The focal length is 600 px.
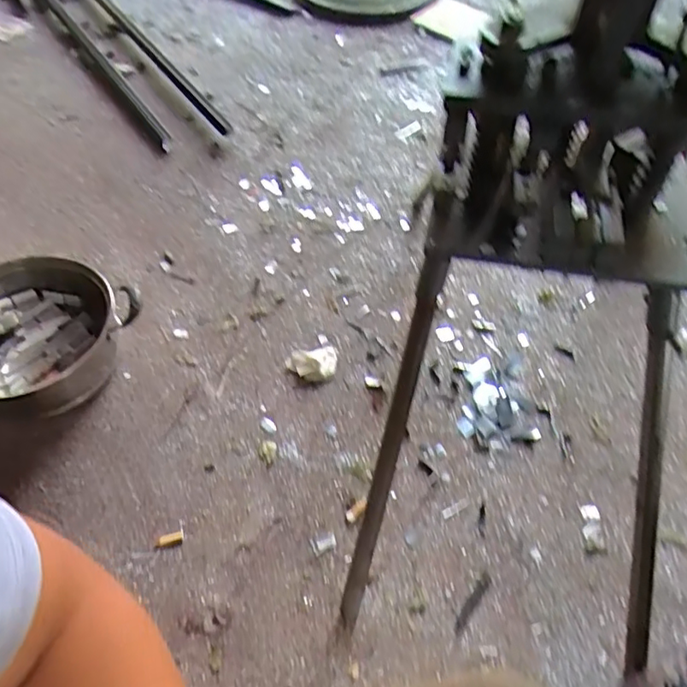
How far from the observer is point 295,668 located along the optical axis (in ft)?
2.350

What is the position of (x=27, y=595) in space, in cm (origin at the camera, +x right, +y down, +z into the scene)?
(-15.1, 12.1, 28.6)

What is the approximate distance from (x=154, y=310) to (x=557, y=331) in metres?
0.701

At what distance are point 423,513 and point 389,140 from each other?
0.889 metres

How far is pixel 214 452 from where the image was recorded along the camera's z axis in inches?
34.95

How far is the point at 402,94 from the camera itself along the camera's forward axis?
1514mm

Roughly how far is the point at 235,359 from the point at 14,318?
0.378 m

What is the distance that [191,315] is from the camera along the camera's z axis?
1.055m

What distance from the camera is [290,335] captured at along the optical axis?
104.4 centimetres

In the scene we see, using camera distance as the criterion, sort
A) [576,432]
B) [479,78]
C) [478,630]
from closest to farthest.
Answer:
[479,78] < [478,630] < [576,432]

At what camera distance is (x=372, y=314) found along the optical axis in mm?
1050

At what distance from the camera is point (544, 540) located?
0.809m

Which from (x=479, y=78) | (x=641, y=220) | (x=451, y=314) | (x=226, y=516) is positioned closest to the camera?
(x=479, y=78)

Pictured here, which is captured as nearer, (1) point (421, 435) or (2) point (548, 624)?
(2) point (548, 624)

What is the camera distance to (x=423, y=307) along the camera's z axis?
0.660 metres

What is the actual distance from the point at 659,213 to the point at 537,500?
1.361 ft

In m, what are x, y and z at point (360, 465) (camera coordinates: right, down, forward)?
(0.024, 0.178, 0.876)

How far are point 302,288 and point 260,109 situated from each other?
0.731 m

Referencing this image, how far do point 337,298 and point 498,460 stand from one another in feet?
1.289

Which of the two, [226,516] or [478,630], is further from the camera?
[226,516]

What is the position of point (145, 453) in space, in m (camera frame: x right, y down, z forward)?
(-0.293, 0.163, 0.886)

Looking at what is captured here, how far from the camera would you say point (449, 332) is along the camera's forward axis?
1.022m

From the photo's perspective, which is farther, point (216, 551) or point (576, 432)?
point (576, 432)
